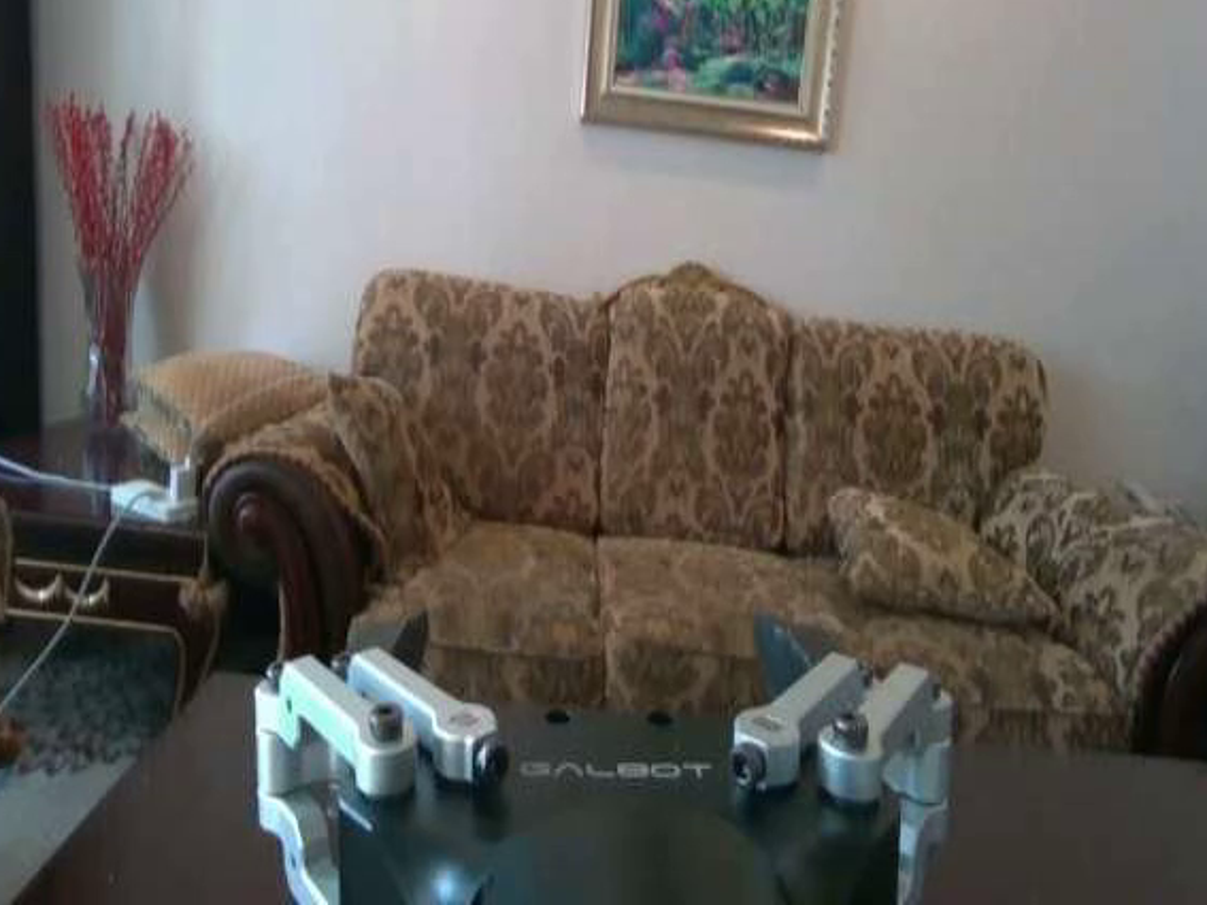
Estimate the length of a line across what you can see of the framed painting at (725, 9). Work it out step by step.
Physical span ≈ 79.0 cm
Endpoints: (590, 2), (843, 16)
Apparent span = sqrt((843 - 590)^2 + (16 - 2)^2) = 253 px
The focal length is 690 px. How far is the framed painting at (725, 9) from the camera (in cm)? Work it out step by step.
Depth = focal length * physical span / apparent span = 690 * 79.0 / 253 = 215.5 cm
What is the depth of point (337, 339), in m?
2.283
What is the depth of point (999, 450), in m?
1.955
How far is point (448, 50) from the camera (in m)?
2.193
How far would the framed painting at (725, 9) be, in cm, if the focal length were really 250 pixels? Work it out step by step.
Depth = focal length * physical span / apparent span = 250 * 79.0 / 253 = 78.1 cm
